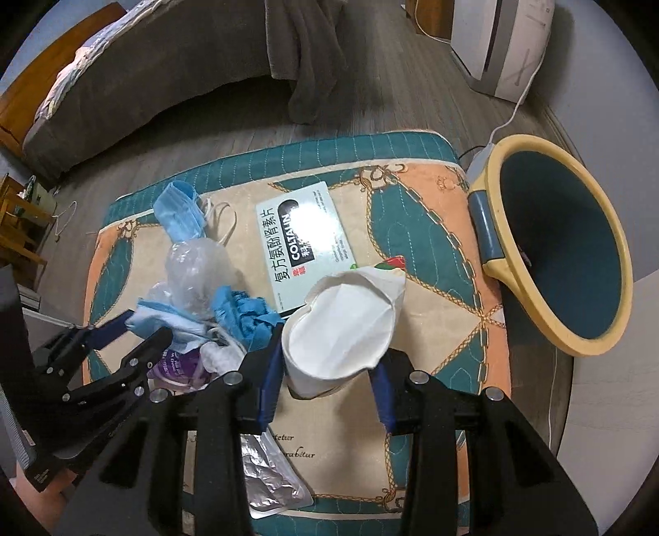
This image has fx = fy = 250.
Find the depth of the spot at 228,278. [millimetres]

About 200 millimetres.

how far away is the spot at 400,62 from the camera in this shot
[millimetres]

The depth is 706 millimetres.

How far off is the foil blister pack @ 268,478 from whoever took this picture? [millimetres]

Estimated at 152 millimetres.

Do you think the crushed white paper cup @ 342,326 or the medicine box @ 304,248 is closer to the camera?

the crushed white paper cup

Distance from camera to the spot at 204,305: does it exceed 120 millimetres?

yes

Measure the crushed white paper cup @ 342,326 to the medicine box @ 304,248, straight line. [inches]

Looks like 4.5 inches.

